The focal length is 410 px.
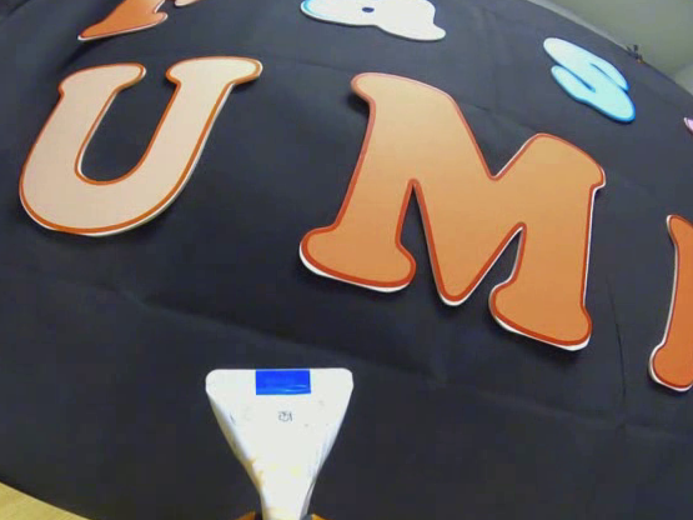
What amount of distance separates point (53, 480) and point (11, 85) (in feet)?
2.452

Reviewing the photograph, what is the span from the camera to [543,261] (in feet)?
1.555

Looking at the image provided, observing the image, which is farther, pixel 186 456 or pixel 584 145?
pixel 584 145

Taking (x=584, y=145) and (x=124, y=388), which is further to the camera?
(x=584, y=145)

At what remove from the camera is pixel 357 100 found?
0.500 m

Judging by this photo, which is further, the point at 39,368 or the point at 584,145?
the point at 584,145

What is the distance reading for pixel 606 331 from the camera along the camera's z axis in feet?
1.577

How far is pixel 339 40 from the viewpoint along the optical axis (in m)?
0.541

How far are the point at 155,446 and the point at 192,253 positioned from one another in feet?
0.817

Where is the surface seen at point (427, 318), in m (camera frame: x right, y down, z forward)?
(0.092, 0.070, 0.438)

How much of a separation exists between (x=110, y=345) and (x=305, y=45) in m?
0.542

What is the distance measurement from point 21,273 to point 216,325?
10.71 inches

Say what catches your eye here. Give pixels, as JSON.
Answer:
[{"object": "toothpaste", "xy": [280, 434]}]

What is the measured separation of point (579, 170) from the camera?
20.66 inches

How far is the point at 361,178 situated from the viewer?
462 millimetres

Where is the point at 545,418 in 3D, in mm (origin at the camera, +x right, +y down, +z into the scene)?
(269, 212, 438)

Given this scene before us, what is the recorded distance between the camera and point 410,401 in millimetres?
413

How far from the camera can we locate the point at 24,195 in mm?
404
